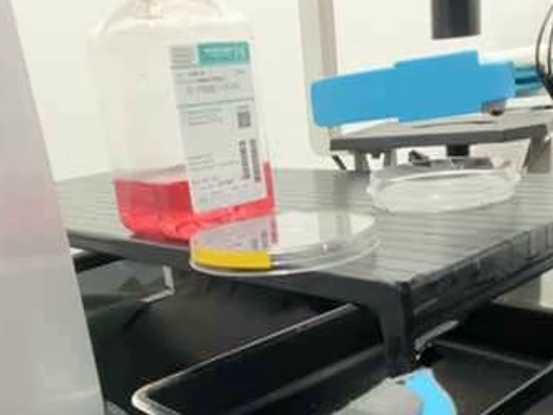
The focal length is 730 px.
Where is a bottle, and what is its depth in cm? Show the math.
Location: (173, 54)
Endpoints: (96, 88), (252, 64)
Span in pixels = sqrt((252 - 96)^2 + (88 - 64)^2) = 158 px
Actual span: about 8.6 cm
Depth = focal length * actual span / span in pixels = 730 * 8.6 / 158 = 39.7 cm
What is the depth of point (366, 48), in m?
0.959
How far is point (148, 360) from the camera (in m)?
0.665
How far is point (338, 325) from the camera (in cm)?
59.1
